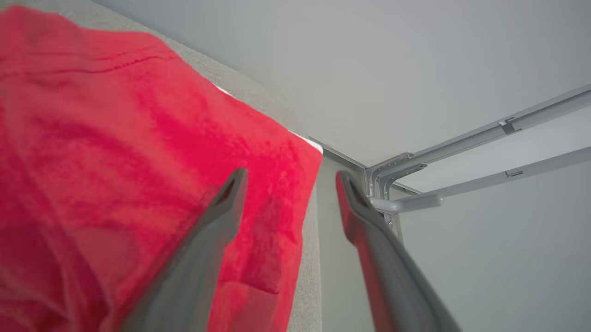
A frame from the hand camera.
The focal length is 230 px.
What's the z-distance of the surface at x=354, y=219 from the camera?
around 7.9 centimeters
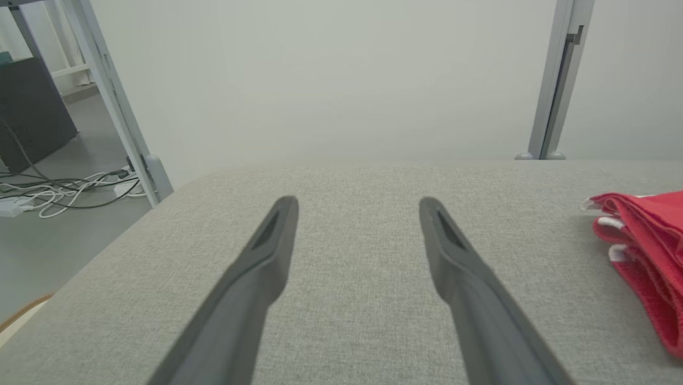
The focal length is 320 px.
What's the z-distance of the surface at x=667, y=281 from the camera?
around 16.5 centimeters
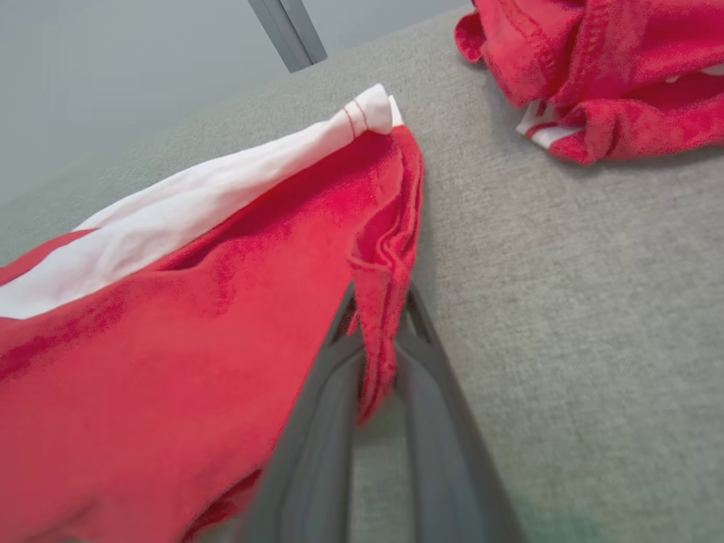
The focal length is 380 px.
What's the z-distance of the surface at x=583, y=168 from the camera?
around 12.5 centimeters
